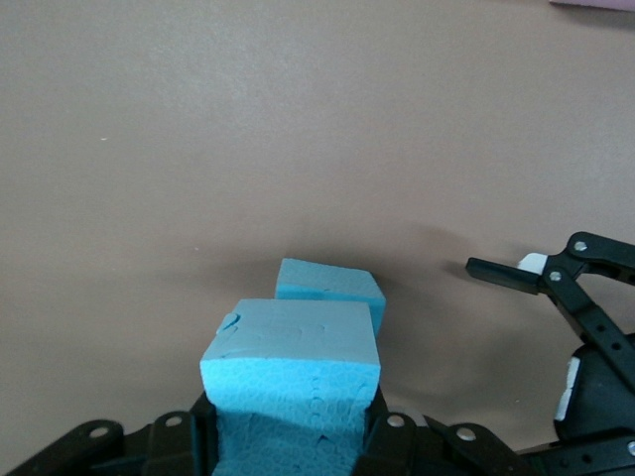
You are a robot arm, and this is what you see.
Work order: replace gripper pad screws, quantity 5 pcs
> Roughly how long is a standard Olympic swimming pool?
A standard Olympic swimming pool is 50 metres long.
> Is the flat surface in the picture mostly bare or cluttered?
Mostly bare
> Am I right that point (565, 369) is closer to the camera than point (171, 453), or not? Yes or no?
no
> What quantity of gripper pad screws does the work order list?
5 pcs
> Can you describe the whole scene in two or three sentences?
Two light blue, foam-like blocks sit at the lower middle of the view, among black mechanical parts joined by screws. Behind them is a plain greyish-beige surface with soft shadows. The edge of something pale purple just shows in the top right corner.
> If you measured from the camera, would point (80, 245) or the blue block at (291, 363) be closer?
the blue block at (291, 363)
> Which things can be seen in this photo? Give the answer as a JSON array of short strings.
["blue foam-like blocks", "black mechanical linkages with screws", "plain greyish-beige surface", "edge of a pale purple object"]
